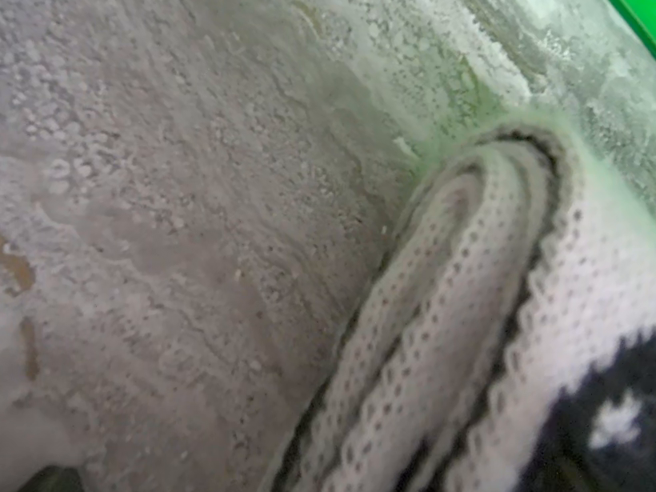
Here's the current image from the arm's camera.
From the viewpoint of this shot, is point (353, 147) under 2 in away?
No
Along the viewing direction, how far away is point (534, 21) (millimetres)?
Its depth is about 156 mm.
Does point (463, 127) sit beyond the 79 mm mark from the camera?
Yes
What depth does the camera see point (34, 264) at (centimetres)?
Its depth is about 9.7 cm.
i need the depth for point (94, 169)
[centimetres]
Close to 10.0 cm.
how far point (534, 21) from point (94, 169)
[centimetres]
Just about 13.0 cm.
